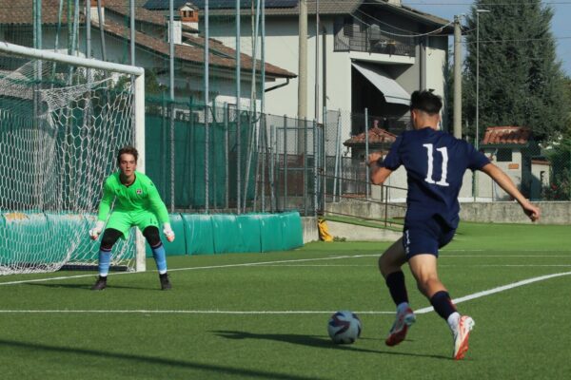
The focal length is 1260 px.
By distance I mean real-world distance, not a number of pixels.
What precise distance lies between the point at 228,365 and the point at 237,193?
67.1 ft

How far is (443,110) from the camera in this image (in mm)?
74750

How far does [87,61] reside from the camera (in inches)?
690

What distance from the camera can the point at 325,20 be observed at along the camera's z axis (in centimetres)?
6341

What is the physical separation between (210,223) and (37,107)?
615cm

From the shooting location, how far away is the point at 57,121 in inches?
835

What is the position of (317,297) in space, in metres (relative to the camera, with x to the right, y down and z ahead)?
(0.34, 1.15, 13.41)

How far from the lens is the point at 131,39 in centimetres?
2577

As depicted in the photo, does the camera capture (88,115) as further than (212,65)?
No

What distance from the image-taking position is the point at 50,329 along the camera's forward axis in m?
10.3

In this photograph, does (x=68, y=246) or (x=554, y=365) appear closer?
(x=554, y=365)

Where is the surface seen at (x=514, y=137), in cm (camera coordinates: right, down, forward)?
(1109, -256, 6112)

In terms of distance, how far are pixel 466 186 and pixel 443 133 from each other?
4592cm

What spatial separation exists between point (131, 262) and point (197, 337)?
11.4m

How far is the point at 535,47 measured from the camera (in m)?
77.9

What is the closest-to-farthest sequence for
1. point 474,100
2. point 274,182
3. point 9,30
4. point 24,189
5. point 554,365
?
1. point 554,365
2. point 24,189
3. point 9,30
4. point 274,182
5. point 474,100

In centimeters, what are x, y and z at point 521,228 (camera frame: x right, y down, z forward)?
(768, 125, 4097)

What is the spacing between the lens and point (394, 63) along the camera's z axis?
226 feet

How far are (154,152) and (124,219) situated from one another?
1065cm

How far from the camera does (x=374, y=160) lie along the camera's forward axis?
28.9ft

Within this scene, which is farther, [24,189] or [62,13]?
[62,13]

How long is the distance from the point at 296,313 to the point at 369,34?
54.9m

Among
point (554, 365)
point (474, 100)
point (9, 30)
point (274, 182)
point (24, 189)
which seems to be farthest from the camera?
point (474, 100)
